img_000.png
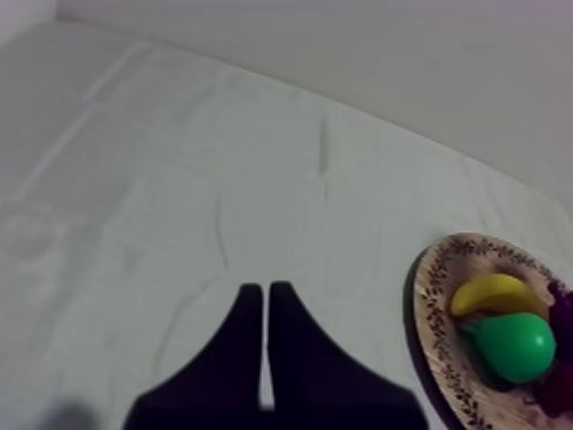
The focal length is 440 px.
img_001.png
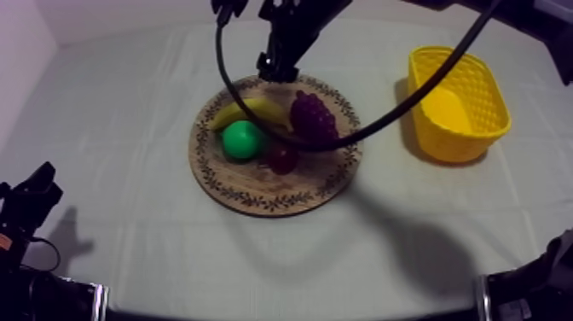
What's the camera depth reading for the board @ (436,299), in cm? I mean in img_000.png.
40.5
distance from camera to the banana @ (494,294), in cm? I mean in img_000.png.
38.7
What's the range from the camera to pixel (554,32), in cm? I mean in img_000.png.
54.0
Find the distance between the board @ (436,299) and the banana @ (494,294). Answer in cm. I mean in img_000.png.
5.8
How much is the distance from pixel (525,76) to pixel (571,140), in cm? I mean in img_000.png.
16.1
